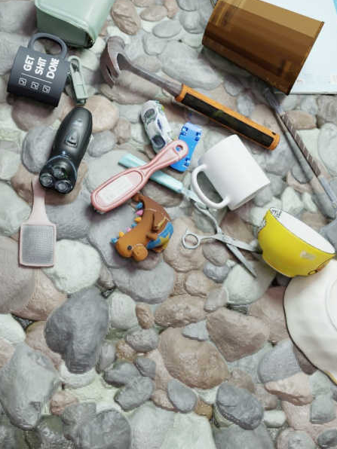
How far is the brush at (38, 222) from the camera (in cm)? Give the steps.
Edge pixels: (36, 177), (30, 267)
Real span parallel to the image plane: about 12.6 cm
Span in the image = sqrt((36 - 30)^2 + (267 - 177)^2) = 90 px
Focal length: about 690 px
Distance from the camera = focal length * real span / span in the image = 690 * 12.6 / 90 = 96.6 cm
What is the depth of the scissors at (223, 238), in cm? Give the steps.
Edge pixels: (182, 188), (256, 276)
Real span parallel to the image plane: about 17.4 cm
Span in the image = sqrt((256 - 182)^2 + (276 - 188)^2) = 115 px
Distance from the camera = focal length * real span / span in the image = 690 * 17.4 / 115 = 104.4 cm
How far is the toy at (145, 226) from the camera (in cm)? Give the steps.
Edge pixels: (153, 199), (125, 257)
Real span parallel to the image plane: about 9.3 cm
Span in the image = sqrt((153 - 125)^2 + (257 - 199)^2) = 64 px
Distance from the camera = focal length * real span / span in the image = 690 * 9.3 / 64 = 100.3 cm
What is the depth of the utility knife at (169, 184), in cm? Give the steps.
Edge pixels: (119, 159), (206, 207)
Real span parallel to the image plane: about 15.1 cm
Span in the image = sqrt((206 - 119)^2 + (207 - 159)^2) = 99 px
Distance from the camera = focal length * real span / span in the image = 690 * 15.1 / 99 = 105.2 cm
